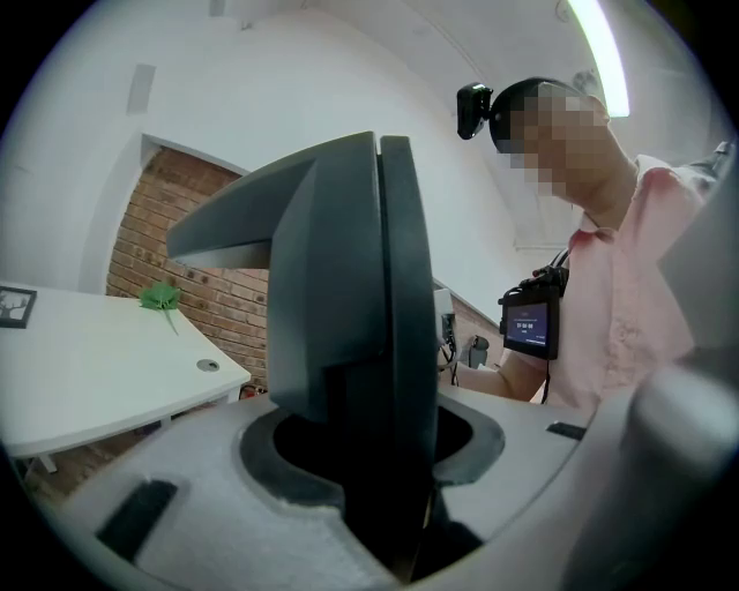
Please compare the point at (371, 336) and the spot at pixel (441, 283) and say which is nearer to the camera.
point at (371, 336)

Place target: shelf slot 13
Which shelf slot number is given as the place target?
The place target is shelf slot 13.

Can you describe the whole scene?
A fisheye view shows a large dark gripper part in the middle of an indoor room with white walls and a brick section. On the right, a person in a pink shirt with a blurred-out face wears a device on the head and has a small screen at the chest. A white table stands on the left.

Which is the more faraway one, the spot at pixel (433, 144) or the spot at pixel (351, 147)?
spot at pixel (433, 144)

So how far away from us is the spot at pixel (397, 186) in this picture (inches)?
2.7

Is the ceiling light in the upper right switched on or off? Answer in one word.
On

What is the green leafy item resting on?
The green leafy item is resting on the white table.

